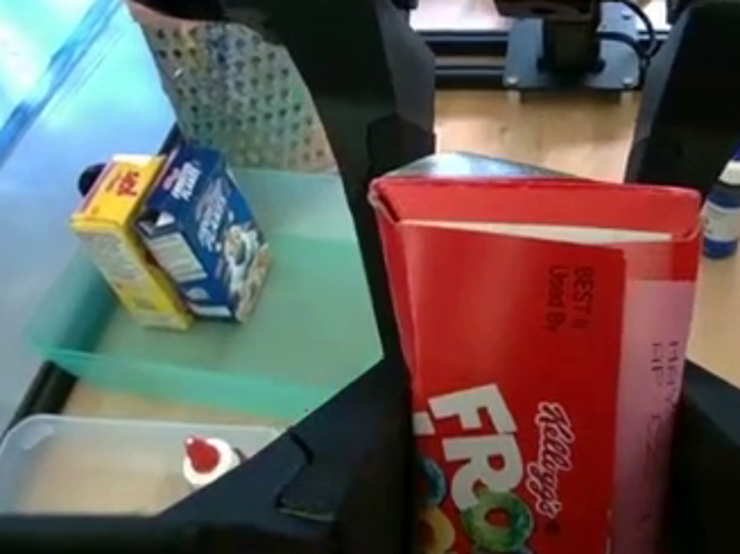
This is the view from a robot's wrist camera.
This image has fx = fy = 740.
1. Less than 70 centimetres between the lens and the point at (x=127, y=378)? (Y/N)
Y
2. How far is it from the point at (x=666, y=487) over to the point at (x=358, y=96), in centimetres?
Best guess: 8.5 centimetres.
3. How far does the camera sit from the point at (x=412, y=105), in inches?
5.6 inches, roughly.
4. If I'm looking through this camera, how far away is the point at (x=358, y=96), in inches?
About 5.3 inches from the camera.
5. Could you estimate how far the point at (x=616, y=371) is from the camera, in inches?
Depth: 3.1 inches.
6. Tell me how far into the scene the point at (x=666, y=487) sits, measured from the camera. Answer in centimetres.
Roughly 8.5 centimetres from the viewpoint.
